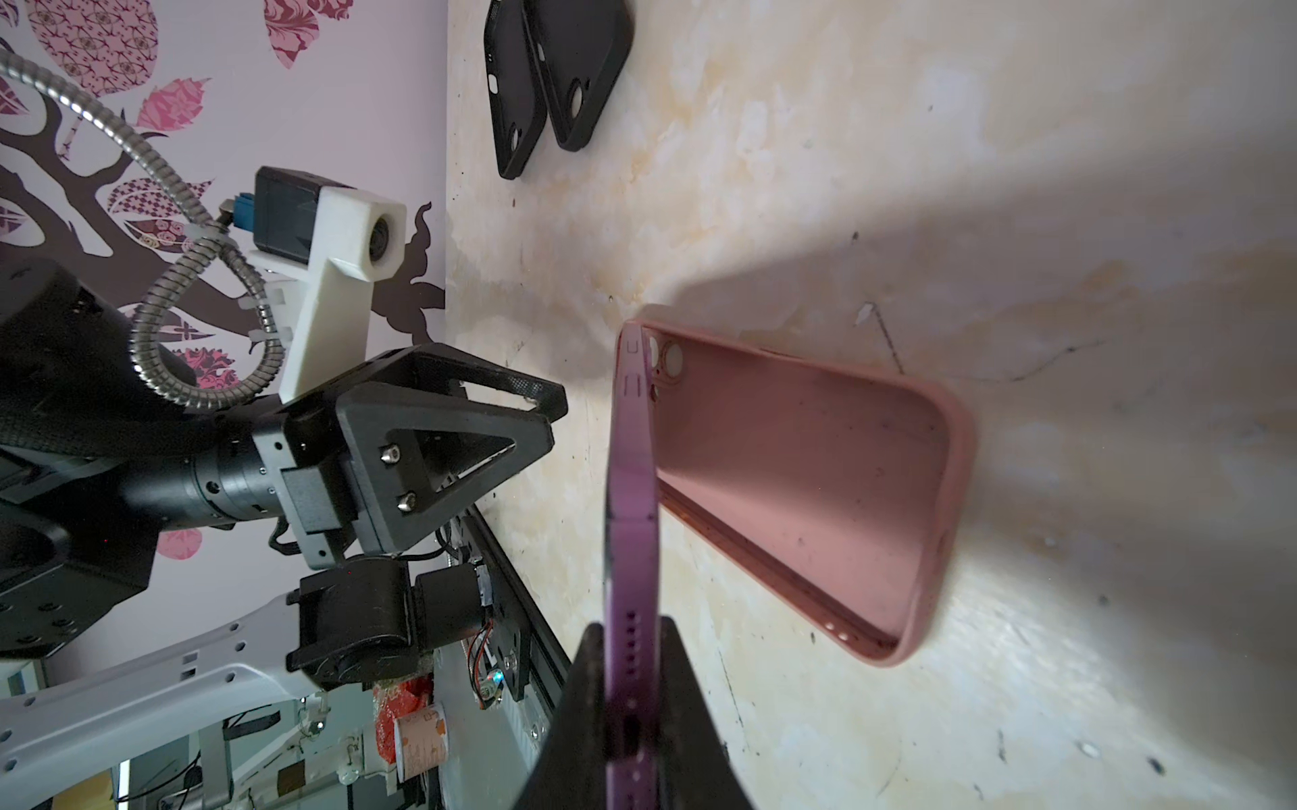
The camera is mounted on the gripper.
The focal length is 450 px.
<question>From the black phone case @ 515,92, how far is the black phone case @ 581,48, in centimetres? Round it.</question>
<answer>Around 11 cm, point to point.</answer>
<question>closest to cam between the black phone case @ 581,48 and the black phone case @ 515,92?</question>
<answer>The closer one is the black phone case @ 581,48.</answer>
